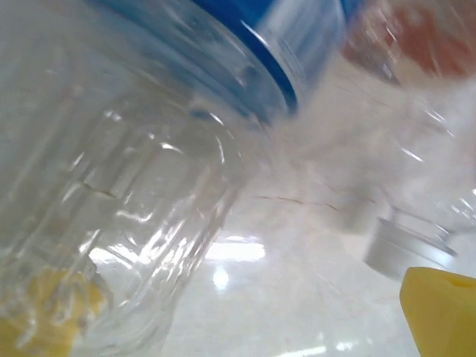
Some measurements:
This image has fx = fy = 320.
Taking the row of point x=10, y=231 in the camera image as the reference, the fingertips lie below it.
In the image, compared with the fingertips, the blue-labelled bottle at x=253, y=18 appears higher.
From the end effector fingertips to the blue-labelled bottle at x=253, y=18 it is 8.8cm.
